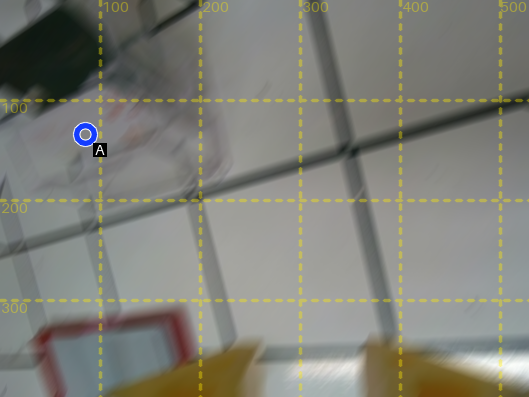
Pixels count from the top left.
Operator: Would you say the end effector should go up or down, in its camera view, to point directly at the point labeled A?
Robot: In the picture, up.
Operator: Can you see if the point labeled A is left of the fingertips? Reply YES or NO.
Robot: YES
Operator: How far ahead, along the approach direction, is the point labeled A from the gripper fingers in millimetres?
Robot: 134 mm along the approach axis.
